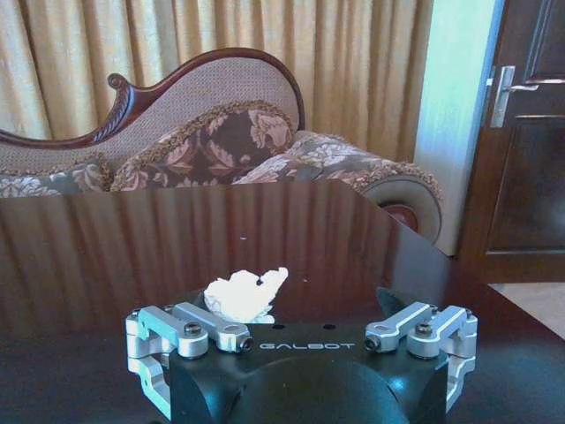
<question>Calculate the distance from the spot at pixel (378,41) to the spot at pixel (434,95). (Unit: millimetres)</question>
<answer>622 mm</answer>
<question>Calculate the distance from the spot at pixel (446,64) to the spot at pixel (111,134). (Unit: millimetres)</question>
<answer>1603 mm</answer>
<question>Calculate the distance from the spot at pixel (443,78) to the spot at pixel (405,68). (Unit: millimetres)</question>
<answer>589 mm</answer>
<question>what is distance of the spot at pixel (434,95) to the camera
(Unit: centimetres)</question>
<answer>178.7 cm</answer>
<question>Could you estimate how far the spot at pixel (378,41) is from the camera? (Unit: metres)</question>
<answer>2.150 m</answer>
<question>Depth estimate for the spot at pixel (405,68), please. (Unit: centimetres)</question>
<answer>223.3 cm</answer>
